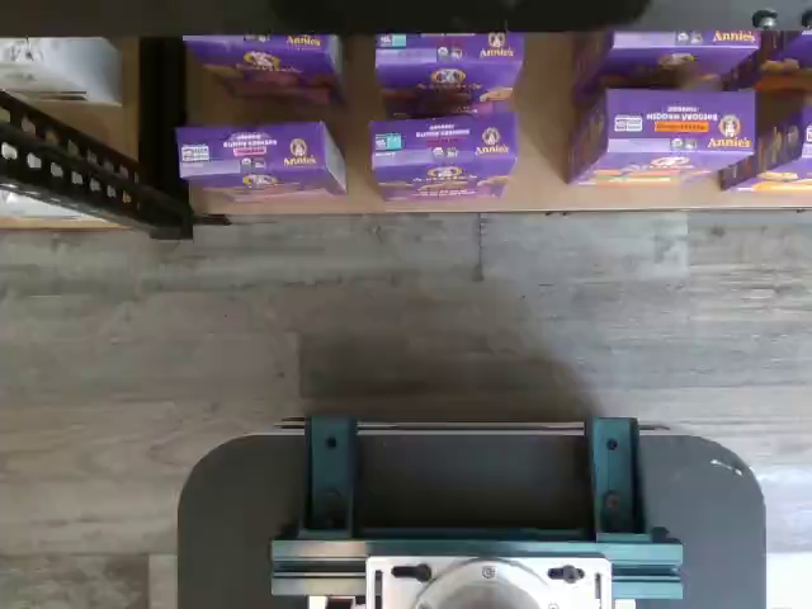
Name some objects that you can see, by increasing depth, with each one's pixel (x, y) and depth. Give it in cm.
purple macaroni box: [459, 155], 71.8 cm
purple macaroni box: [650, 137], 71.9 cm
purple macaroni box: [253, 164], 72.4 cm
purple macaroni box: [418, 75], 75.1 cm
purple macaroni box: [605, 58], 75.9 cm
purple macaroni box: [783, 61], 76.1 cm
purple macaroni box: [782, 161], 76.6 cm
purple macaroni box: [306, 67], 79.9 cm
white box: [88, 70], 82.9 cm

